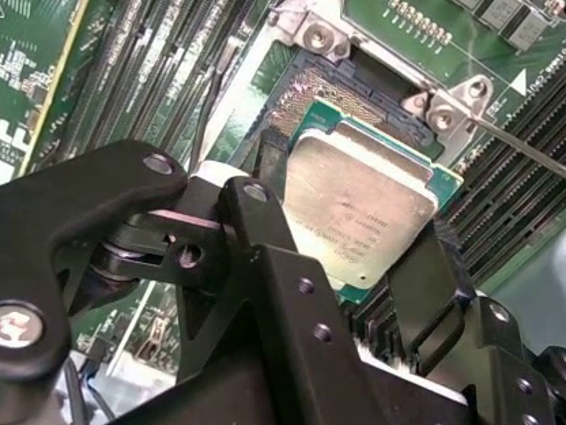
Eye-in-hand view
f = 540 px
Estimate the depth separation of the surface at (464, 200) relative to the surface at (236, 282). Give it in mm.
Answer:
87
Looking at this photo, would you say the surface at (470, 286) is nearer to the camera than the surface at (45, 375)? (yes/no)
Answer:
No
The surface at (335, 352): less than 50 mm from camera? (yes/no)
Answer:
No
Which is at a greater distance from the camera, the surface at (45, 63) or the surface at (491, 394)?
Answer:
surface at (45, 63)
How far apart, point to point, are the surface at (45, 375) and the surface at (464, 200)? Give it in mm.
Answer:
155
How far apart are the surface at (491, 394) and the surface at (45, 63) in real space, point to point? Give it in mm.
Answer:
158
